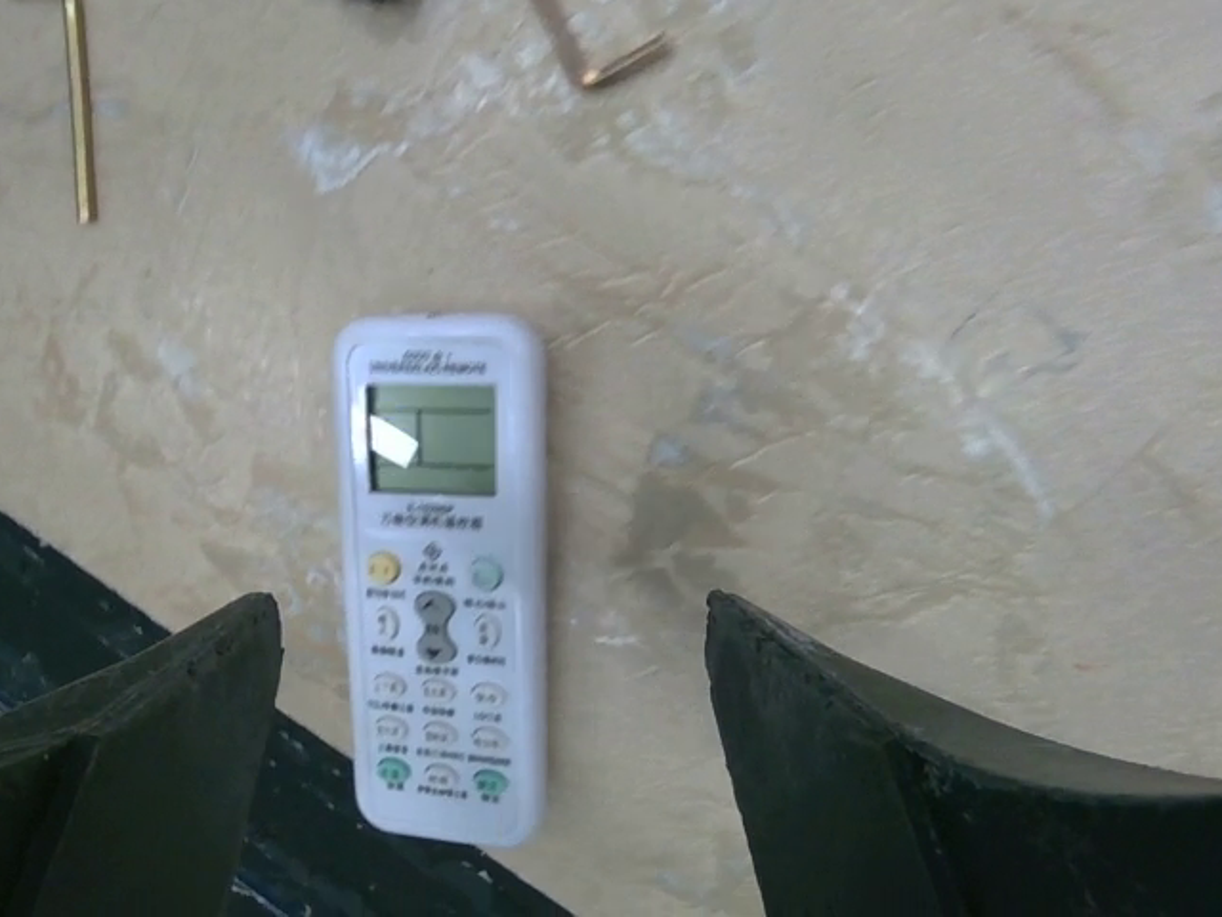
How wide does the white remote control measure? [inches]
Answer: 1.9
Tell me how far into the scene the white remote control sits, measured from the camera. [inches]
Answer: 7.4
What is the length of the white remote control at its widest or tallest, whichever is longer? [inches]
Answer: 5.2
